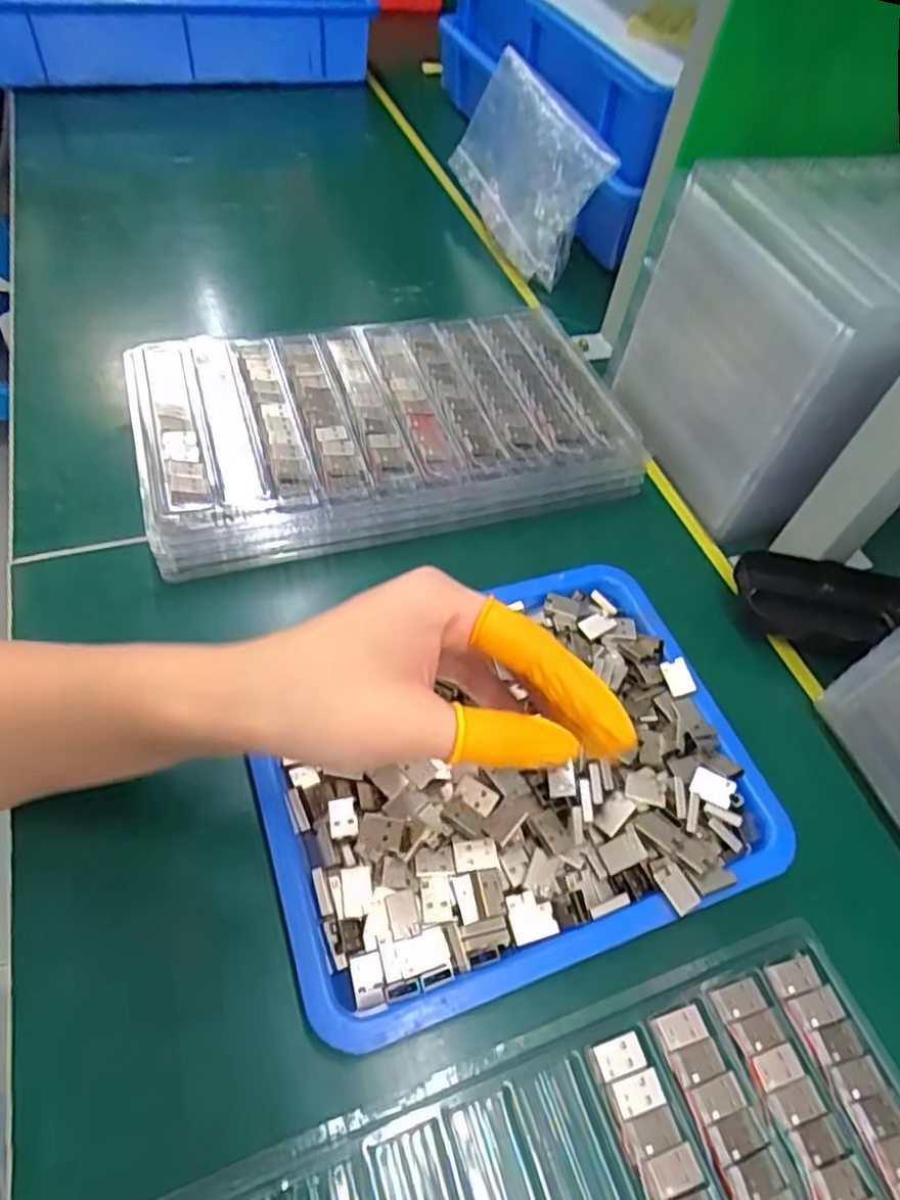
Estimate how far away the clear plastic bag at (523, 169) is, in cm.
58.8
